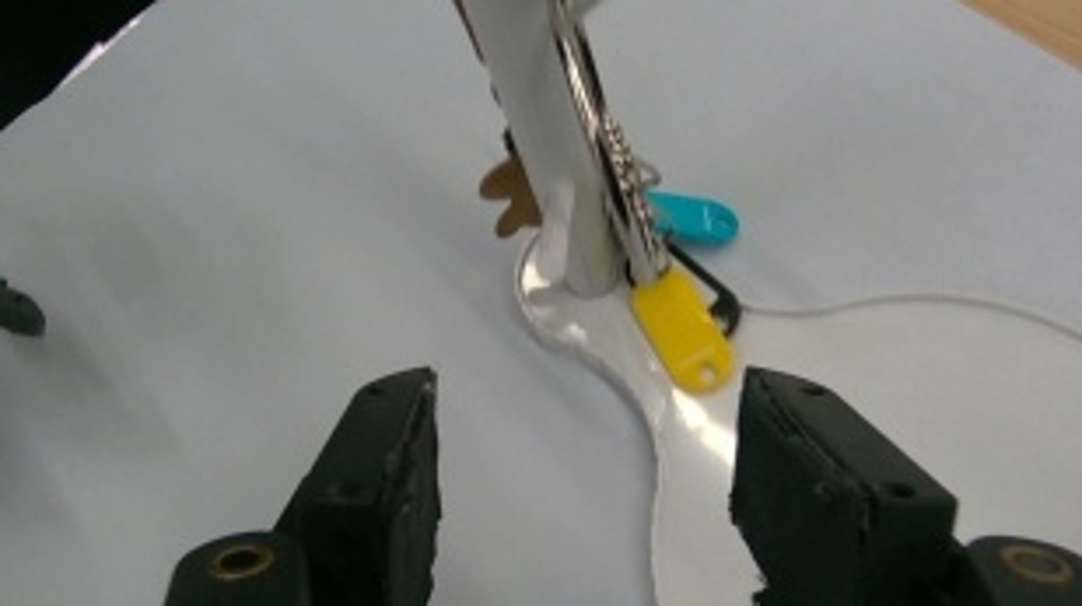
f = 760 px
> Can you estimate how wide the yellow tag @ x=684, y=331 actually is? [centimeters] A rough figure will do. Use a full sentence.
The true width of the yellow tag @ x=684, y=331 is 2 cm.
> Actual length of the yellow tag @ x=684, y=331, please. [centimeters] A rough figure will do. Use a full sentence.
At full length, the yellow tag @ x=684, y=331 measures close to 4 cm.
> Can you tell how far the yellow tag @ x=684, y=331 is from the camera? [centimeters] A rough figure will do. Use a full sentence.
In camera coordinates, the yellow tag @ x=684, y=331 has a depth of 26 cm.
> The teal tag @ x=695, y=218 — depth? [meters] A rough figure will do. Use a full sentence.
The distance from the camera to the teal tag @ x=695, y=218 is 0.28 m.
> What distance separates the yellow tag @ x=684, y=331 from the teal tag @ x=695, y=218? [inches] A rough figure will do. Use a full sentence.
Measured in 3D, the distance from the yellow tag @ x=684, y=331 to the teal tag @ x=695, y=218 is 2 in.
